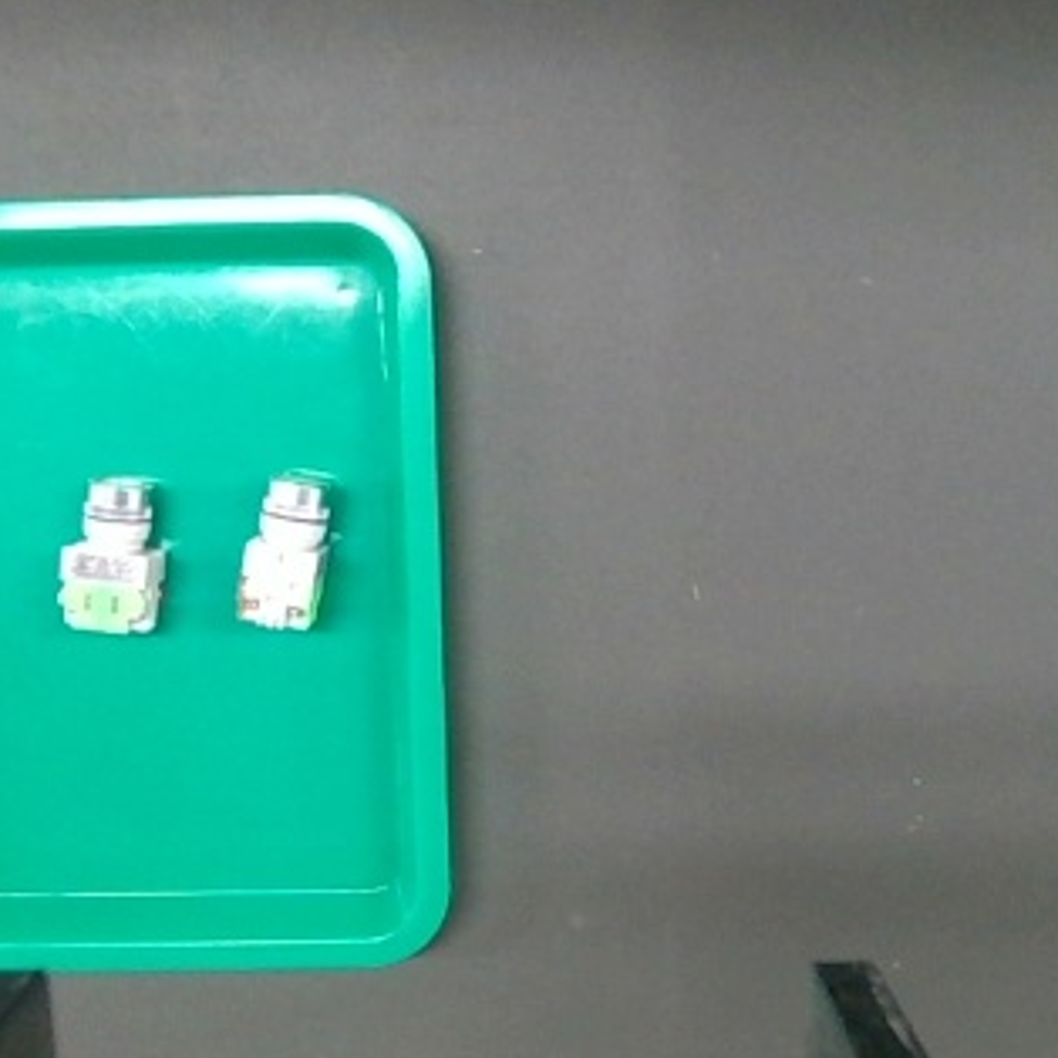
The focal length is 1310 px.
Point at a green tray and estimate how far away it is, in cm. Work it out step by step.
Pixel: (213, 790)
Edges: (113, 205), (140, 969)
Size in the image = √((140 − 113)² + (969 − 205)²) = 764 px
Real size ≈ 32.9 cm
Depth = focal length × real size / size in the image = 1310 × 32.9 / 764 = 56.4 cm
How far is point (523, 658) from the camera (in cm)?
58.4
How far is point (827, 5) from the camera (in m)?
0.546
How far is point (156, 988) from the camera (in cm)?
60.6
